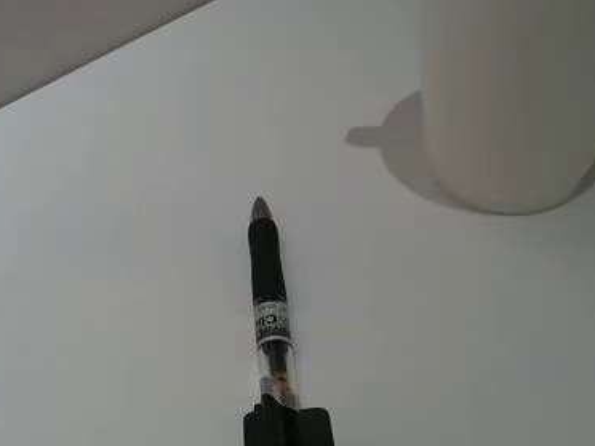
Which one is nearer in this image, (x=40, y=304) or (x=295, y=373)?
(x=295, y=373)

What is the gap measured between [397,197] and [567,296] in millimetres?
78

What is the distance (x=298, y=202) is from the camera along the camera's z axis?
0.903ft

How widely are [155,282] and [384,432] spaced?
0.105 m

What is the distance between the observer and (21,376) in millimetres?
222

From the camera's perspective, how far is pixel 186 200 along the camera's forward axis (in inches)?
10.98

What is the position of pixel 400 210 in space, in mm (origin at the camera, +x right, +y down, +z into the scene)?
(43, -5, 267)

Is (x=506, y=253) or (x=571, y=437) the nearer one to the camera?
(x=571, y=437)

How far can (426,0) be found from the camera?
0.204 m

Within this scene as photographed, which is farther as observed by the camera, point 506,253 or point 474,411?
point 506,253

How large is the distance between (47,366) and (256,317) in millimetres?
79

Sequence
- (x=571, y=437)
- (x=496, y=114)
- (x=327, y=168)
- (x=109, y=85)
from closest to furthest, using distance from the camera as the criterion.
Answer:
(x=571, y=437) < (x=496, y=114) < (x=327, y=168) < (x=109, y=85)

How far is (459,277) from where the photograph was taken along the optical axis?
24.0 centimetres

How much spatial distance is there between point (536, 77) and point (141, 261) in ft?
0.530

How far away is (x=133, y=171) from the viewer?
0.293 m

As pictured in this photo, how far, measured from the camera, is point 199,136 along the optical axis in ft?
1.016

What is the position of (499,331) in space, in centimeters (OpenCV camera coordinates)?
(7.0, 3.8, 22.3)

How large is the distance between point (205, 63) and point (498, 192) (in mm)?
184

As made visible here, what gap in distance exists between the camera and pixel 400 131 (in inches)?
11.94

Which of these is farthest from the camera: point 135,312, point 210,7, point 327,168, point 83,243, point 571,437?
point 210,7

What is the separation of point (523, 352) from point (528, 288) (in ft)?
0.092

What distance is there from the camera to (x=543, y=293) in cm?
23.3

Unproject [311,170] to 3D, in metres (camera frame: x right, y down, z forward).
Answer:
(0.006, -0.024, 0.289)
